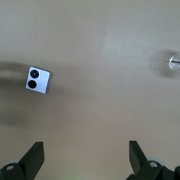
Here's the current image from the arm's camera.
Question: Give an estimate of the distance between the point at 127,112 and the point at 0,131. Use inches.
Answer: 20.7

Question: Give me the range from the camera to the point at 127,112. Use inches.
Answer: 23.0

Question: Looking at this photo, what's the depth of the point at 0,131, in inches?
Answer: 24.0

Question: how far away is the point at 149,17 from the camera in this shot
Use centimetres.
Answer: 50.4

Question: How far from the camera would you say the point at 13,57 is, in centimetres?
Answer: 54.2

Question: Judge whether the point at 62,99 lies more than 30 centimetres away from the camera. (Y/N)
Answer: Y

